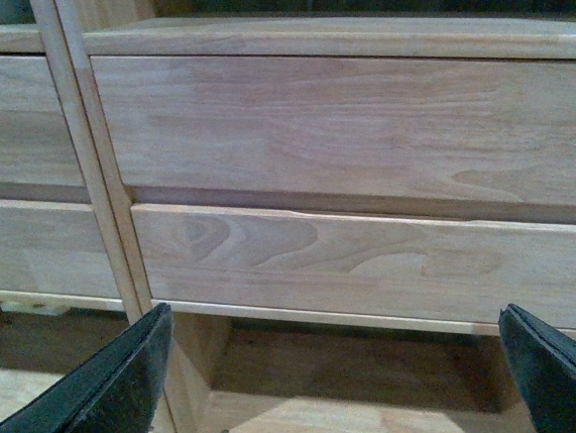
- depth of the drawers seen at (381, 184) (mm): 397
- depth of the spot at (465, 79) (mm): 335
- depth of the spot at (378, 290) (mm): 463
- depth of the spot at (553, 187) (mm): 377
- depth of the spot at (30, 39) (mm): 368
- depth of the spot at (383, 213) (mm): 425
- the spot at (144, 366) distance from viewpoint (mm): 84
